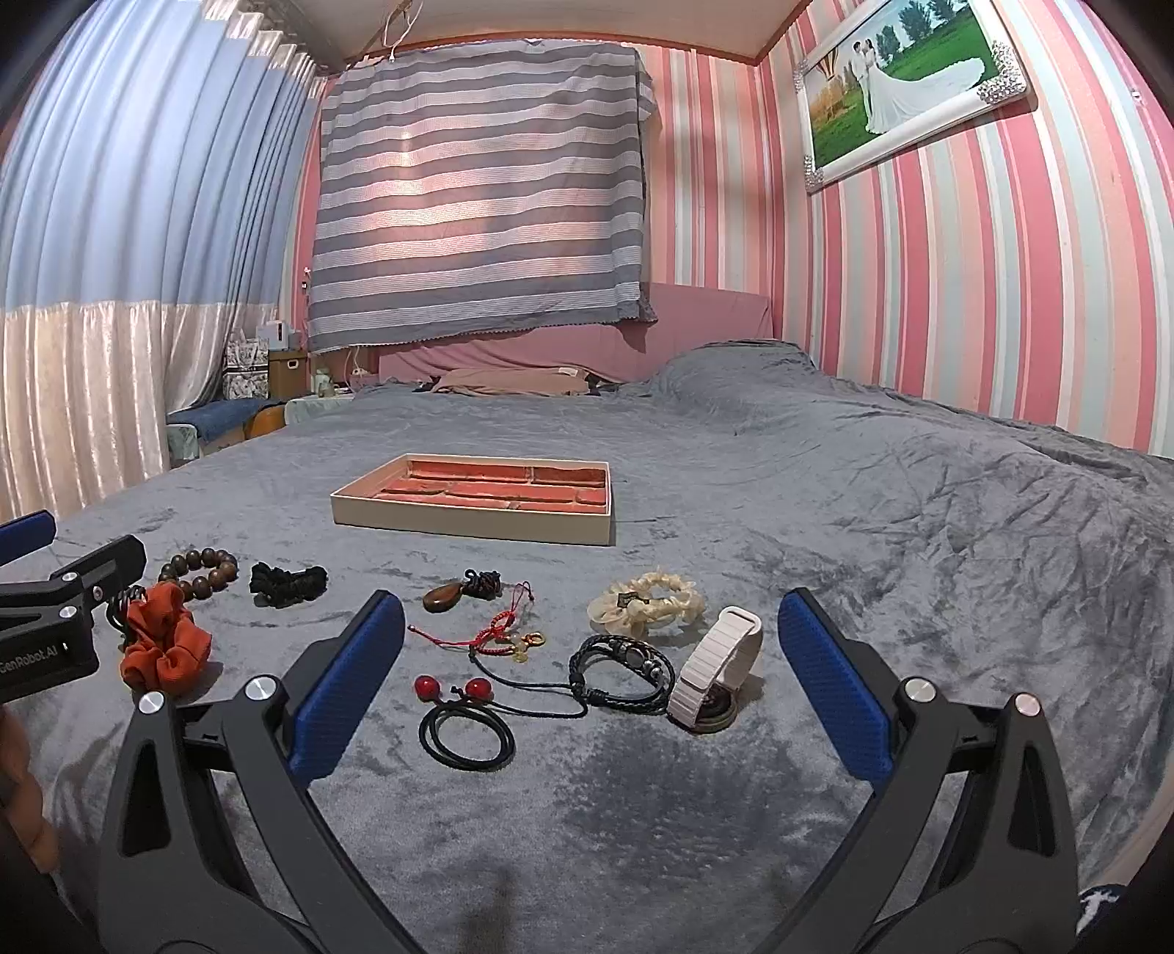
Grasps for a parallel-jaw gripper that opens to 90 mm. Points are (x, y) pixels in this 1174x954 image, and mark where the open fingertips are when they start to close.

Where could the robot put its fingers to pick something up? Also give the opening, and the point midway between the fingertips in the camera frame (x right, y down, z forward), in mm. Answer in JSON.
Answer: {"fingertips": [[685, 652], [748, 682]], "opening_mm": 46, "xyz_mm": [78, 120, 247]}

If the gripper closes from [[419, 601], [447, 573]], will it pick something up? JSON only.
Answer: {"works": false, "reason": "slips"}

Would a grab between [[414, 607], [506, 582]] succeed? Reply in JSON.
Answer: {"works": true}

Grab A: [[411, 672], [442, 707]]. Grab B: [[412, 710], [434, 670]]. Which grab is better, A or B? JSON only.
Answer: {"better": "B", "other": "blocked"}

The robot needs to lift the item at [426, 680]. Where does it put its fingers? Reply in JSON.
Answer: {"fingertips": [[403, 705], [447, 674]]}

